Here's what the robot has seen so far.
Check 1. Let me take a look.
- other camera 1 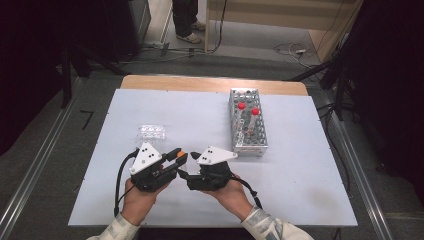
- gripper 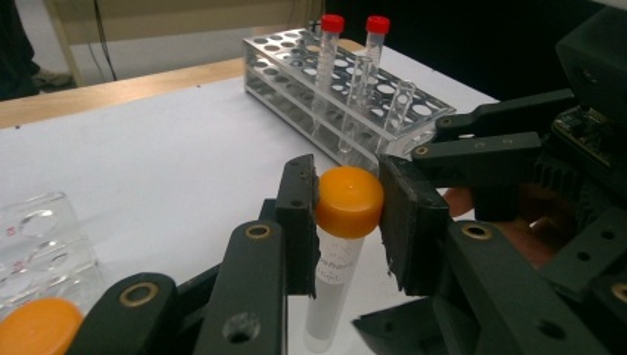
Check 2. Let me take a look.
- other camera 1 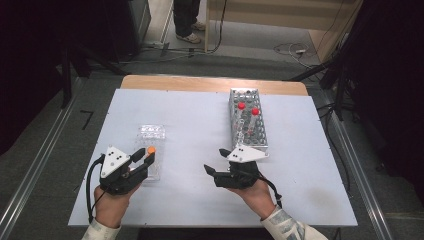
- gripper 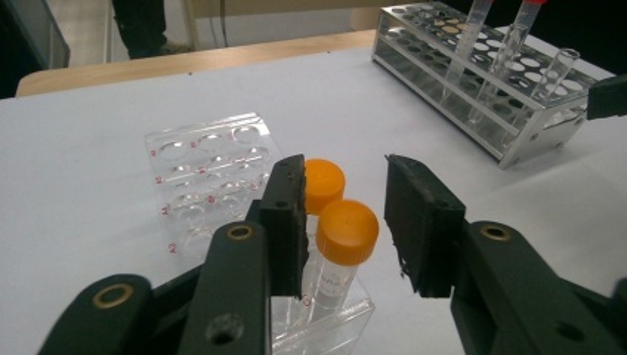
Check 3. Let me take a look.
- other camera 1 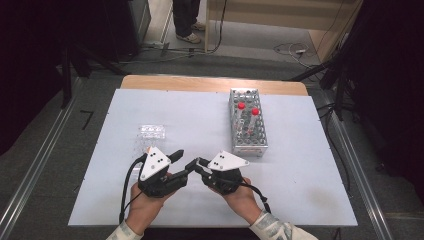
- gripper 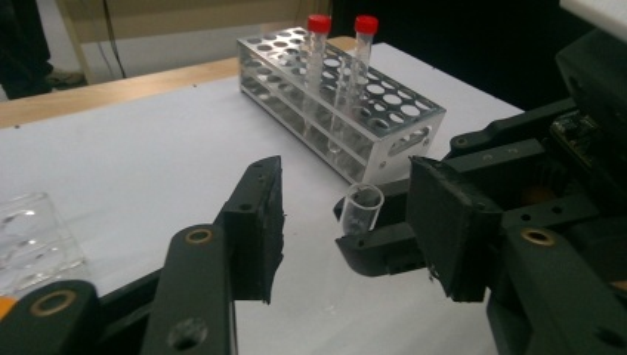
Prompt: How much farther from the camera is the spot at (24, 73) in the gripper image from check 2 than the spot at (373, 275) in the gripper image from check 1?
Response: 89.1 cm.

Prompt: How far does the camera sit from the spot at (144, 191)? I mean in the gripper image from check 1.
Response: 28.9 cm.

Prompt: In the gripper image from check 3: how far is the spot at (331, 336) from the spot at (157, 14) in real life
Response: 152.9 cm.

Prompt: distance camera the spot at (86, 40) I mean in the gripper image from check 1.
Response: 126.8 cm.

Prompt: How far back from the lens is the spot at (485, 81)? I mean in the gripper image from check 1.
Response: 99.4 cm.

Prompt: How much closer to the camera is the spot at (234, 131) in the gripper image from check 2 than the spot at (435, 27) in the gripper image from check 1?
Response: 86.3 cm.

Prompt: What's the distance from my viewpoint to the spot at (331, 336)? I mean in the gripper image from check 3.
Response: 22.0 cm.

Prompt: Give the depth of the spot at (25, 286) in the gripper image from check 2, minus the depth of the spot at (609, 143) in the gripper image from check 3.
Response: 8.7 cm.

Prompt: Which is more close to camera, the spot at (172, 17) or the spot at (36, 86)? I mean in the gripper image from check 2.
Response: The spot at (36, 86).

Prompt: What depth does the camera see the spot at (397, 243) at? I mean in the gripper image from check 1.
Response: 8.6 cm.

